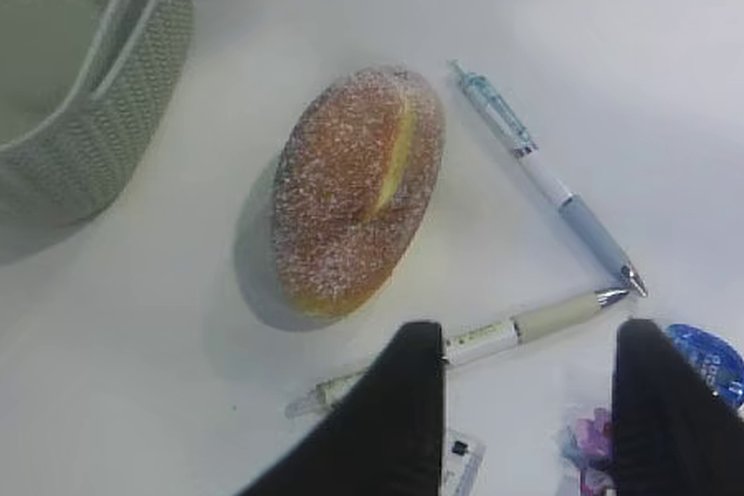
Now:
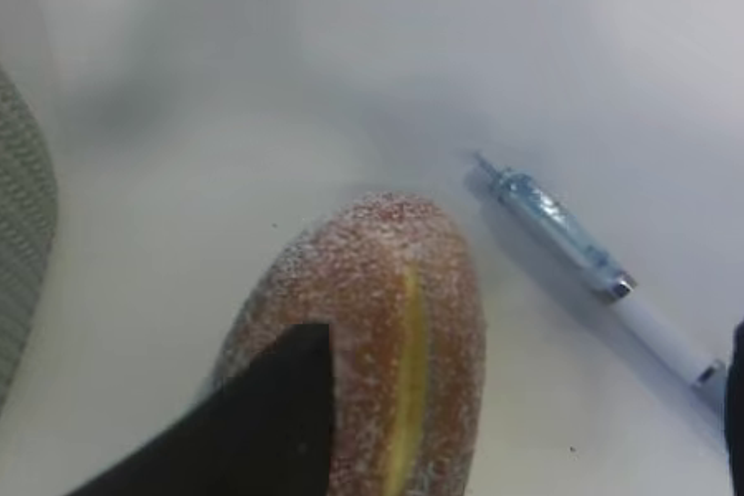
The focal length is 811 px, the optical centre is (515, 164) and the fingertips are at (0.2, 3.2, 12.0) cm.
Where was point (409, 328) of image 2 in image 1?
[403, 123]
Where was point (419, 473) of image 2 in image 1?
[398, 190]
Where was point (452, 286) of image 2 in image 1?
[430, 110]
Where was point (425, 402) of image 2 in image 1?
[407, 158]
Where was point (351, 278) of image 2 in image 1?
[376, 92]
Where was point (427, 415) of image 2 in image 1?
[407, 164]
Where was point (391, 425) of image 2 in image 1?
[386, 169]
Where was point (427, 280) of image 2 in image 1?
[417, 104]
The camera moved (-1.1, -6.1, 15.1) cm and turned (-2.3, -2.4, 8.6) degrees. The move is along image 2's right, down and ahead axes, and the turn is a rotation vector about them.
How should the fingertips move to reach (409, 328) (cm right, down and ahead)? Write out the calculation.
Same point in image 1: (403, 123)
Lens distortion: small
With the camera's turn undone = (403, 123) rotated by (2.3, 2.4, -8.6) degrees = (430, 105)
Shift in y = 105 − 328 = -223 px
Pixels from centre = 105 − 164 = -59 px
Depth = (focal length × move down − pixels from centre × move ahead) / shift = (811 × (-6.1) − (-59) × 15.1) / (-223) = (-4947.1 − (-890.9)) / (-223) = -4056.2 / (-223) = 18.2 cm
Right of the camera = (x − centre x) × depth / focal length = (409 − 515) × 18.2 / 811 = -2.4 cm
Down from the camera = (y − centre y) × depth / focal length = (328 − 164) × 18.2 / 811 = 3.7 cm
From the fingertips = (right, down, depth) − fingertips = (-2.4, 3.7, 18.2) − (0.2, 3.2, 12.0) = (-2.6, 0.5, 6.2) cm
Between the fingers? no
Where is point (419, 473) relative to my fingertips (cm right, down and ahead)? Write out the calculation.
Same point in image 1: (398, 190)
Lens distortion: small
With the camera's turn undone = (398, 190) rotated by (2.3, 2.4, -8.6) degrees = (435, 172)
Shift in y = 172 − 473 = -301 px
Pixels from centre = 172 − 164 = 8 px
Depth = (focal length × move down − pixels from centre × move ahead) / shift = (811 × (-6.1) − 8 × 15.1) / (-301) = (-4947.1 − 120.8) / (-301) = -5067.9 / (-301) = 16.8 cm
Right of the camera = (x − centre x) × depth / focal length = (419 − 515) × 16.8 / 811 = -2.0 cm
Down from the camera = (y − centre y) × depth / focal length = (473 − 164) × 16.8 / 811 = 6.4 cm
From the fingertips = (right, down, depth) − fingertips = (-2.0, 6.4, 16.8) − (0.2, 3.2, 12.0) = (-2.2, 3.2, 4.8) cm
Between the fingers? no
